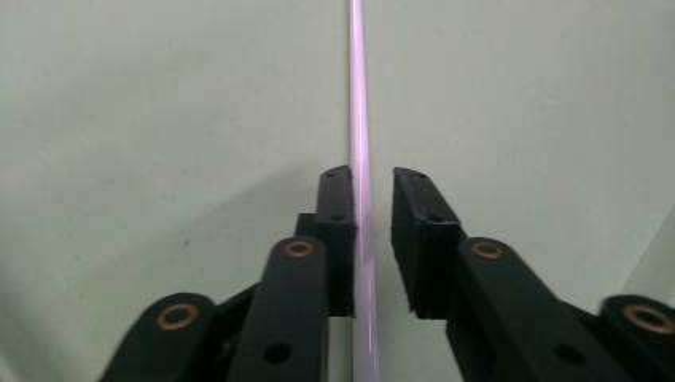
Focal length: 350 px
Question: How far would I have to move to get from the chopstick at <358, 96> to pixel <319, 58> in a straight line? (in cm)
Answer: ~2.2 cm

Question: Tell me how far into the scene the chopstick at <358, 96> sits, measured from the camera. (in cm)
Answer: Depth: 13.3 cm.

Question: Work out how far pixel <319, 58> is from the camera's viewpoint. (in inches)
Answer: Maybe 5.3 in.

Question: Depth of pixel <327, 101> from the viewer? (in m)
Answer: 0.130 m or so.

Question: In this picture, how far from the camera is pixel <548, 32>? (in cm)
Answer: Roughly 17.0 cm.

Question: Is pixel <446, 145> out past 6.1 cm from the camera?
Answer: yes

